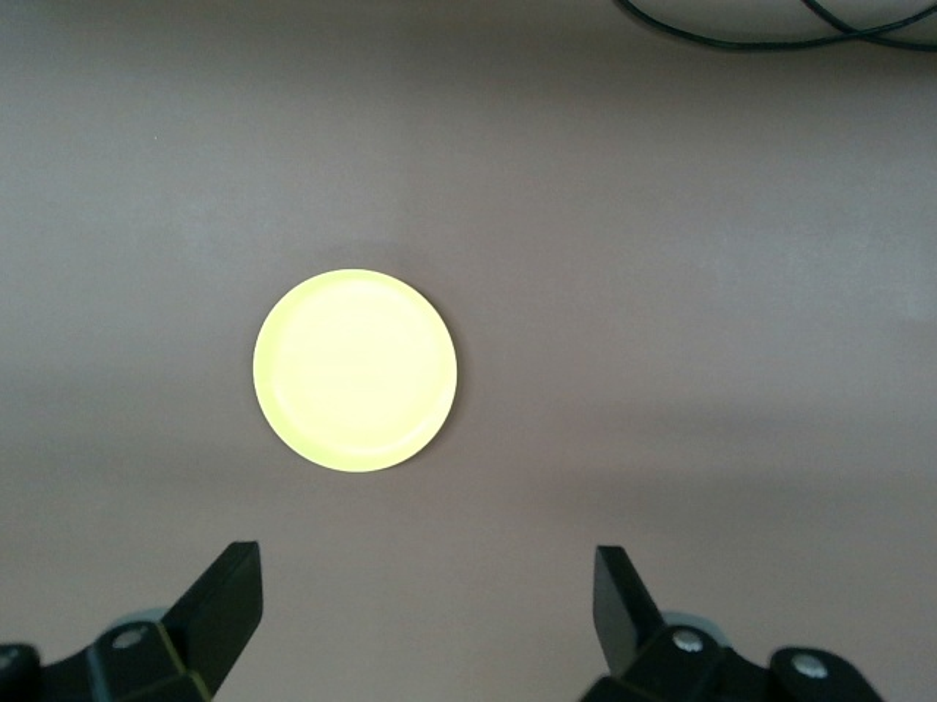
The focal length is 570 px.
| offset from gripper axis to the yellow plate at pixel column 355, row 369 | 0.094 metres to the left, 0.003 metres up |
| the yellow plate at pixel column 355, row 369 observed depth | 0.527 metres |
